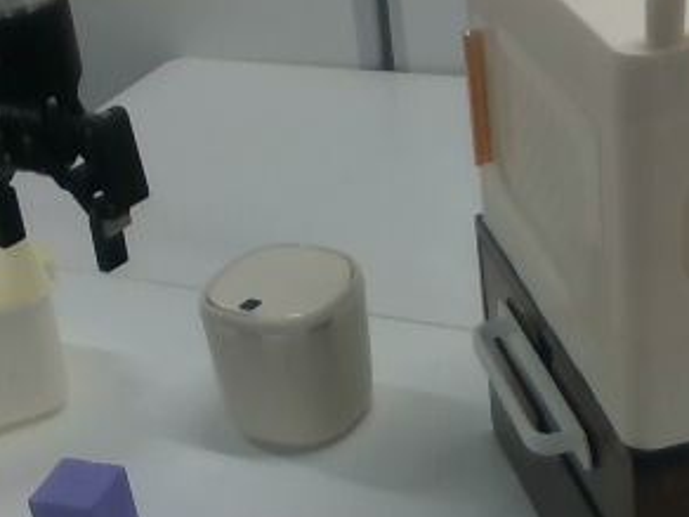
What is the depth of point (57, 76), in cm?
84.4
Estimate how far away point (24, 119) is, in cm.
86.9
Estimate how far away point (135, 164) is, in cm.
86.3
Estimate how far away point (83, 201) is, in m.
0.873
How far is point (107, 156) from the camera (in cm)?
84.4
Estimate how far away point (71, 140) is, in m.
0.861
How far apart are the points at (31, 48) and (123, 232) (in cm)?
12.5
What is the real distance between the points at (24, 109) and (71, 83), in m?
0.035
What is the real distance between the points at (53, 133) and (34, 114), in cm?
1.7
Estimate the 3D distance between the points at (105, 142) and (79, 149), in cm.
4.3
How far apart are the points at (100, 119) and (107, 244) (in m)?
0.084
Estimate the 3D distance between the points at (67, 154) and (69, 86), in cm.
4.2
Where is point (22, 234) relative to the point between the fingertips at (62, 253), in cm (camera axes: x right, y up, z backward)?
-3.2, 1.5, -2.7
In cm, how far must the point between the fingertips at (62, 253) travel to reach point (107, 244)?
5.4
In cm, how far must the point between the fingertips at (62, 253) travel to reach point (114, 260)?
5.5
